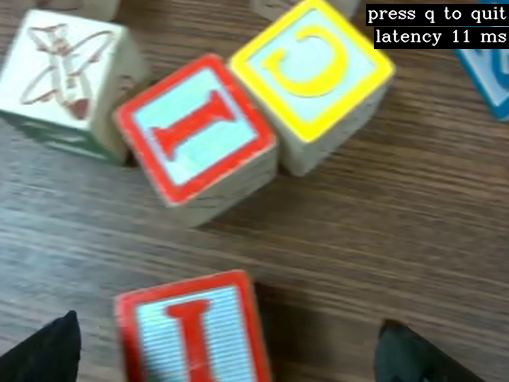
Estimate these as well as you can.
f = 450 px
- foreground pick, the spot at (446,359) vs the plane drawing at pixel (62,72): the spot at (446,359)
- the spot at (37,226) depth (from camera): 13 cm
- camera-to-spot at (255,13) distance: 14 cm
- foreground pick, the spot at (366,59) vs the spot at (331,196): the spot at (366,59)
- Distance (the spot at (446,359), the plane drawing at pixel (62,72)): 10 cm
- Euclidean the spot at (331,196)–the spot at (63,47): 8 cm
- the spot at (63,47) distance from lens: 11 cm
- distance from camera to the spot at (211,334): 9 cm
